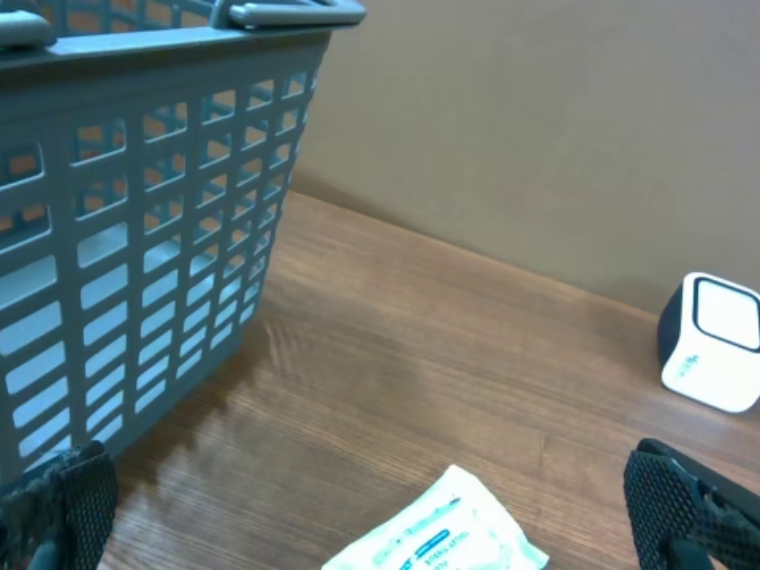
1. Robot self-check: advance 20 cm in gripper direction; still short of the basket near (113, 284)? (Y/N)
N.
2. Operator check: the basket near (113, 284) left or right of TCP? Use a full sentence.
With respect to the fingers, the basket near (113, 284) is located on the left.
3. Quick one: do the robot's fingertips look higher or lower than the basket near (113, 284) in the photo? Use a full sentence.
The robot's fingertips are lower in the photo.
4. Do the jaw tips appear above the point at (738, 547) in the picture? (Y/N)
Y.
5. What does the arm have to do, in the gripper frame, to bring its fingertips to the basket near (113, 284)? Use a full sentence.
In the end effector's own frame, reaching the basket near (113, 284) takes a move of 11.9 cm left, 3.0 cm down and 14.0 cm forward.
